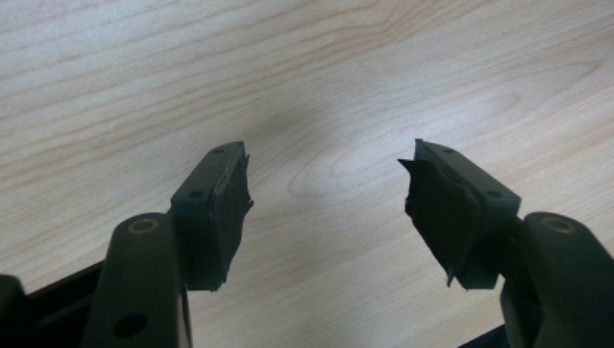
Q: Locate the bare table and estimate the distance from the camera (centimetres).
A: column 145, row 72, 13.2 cm
